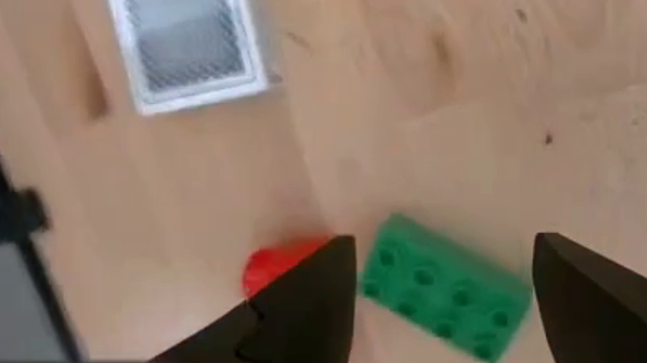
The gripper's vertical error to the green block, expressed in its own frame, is 6cm down.
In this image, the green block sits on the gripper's right.
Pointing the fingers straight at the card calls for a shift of 10cm left and 4cm up.
